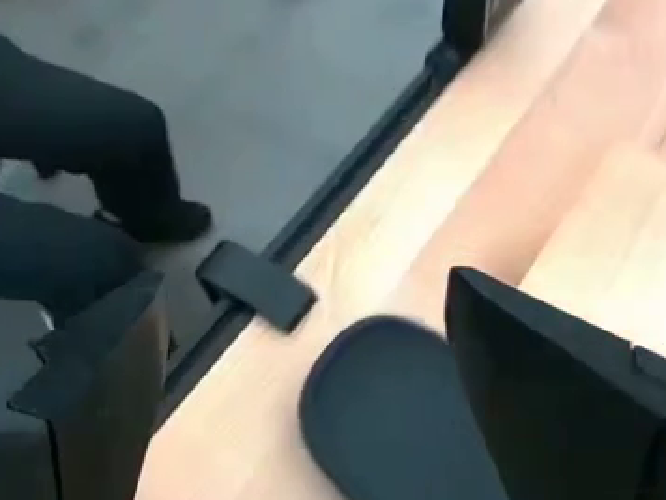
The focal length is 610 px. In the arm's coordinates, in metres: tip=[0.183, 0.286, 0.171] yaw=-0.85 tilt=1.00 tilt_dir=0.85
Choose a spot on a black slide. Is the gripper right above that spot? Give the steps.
Black slide: pixel (391, 439)
Where the gripper would land: (350, 462)
Error right in the picture: about 0.016 m
Error up in the picture: about 0.008 m
Picture right, in the arm's axes = (cos(yaw), sin(yaw)) = (cos(-0.85), sin(-0.85)) = (0.660, -0.751)
Picture up, in the arm's axes = (-sin(yaw), cos(yaw)) = (0.751, 0.660)
Move = error right * picture right + error up * picture up = 0.016 * (0.660, -0.751) + 0.008 * (0.751, 0.660) = (0.017, -0.007) m
New position = tip + move = (0.183, 0.286) + (0.017, -0.007) = (0.200, 0.279) m
Distance to move = sqrt(0.017^2 + (-0.007)^2) = 0.018 m
Lined up (within 0.02 m)? 0.018 < 0.02, so yes
